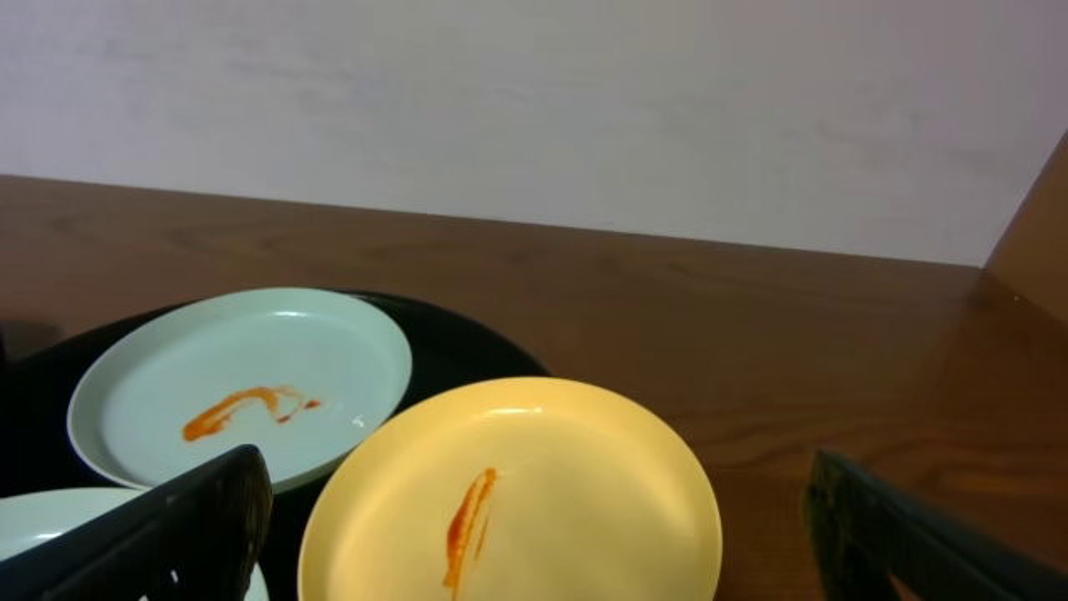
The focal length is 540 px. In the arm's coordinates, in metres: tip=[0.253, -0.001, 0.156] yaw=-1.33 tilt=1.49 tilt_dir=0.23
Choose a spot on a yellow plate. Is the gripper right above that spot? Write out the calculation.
Yellow plate: at (524, 493)
Where the gripper would land: below the picture
Gap right in the picture ≈ 0.006 m
Gap up in the picture ≈ 0.127 m
Picture right, in the arm's axes = (cos(yaw), sin(yaw)) = (cos(-1.33), sin(-1.33)) = (0.238, -0.971)
Picture up, in the arm's axes = (-sin(yaw), cos(yaw)) = (0.971, 0.238)
Move = gap right · picture right + gap up · picture up = 0.006 · (0.238, -0.971) + 0.127 · (0.971, 0.238) = (0.125, 0.024) m
Target = tip + move = (0.253, -0.001) + (0.125, 0.024) = (0.378, 0.023) m
Length of the move = √(0.125² + 0.024²) = 0.127 m
Lined up (within 0.02 m)? 0.127 ≥ 0.02, so no
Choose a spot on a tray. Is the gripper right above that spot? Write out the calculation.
Tray: at (461, 353)
Where the gripper would land: below the picture
Gap right in the picture ≈ -0.041 m
Gap up in the picture ≈ 0.250 m
Picture right, in the arm's axes = (cos(yaw), sin(yaw)) = (cos(-1.33), sin(-1.33)) = (0.238, -0.971)
Picture up, in the arm's axes = (-sin(yaw), cos(yaw)) = (0.971, 0.238)
Move = gap right · picture right + gap up · picture up = -0.041 · (0.238, -0.971) + 0.250 · (0.971, 0.238) = (0.233, 0.099) m
Target = tip + move = (0.253, -0.001) + (0.233, 0.099) = (0.486, 0.098) m
Length of the move = √(0.233² + 0.099²) = 0.253 m
Lined up (within 0.02 m)? 0.253 ≥ 0.02, so no
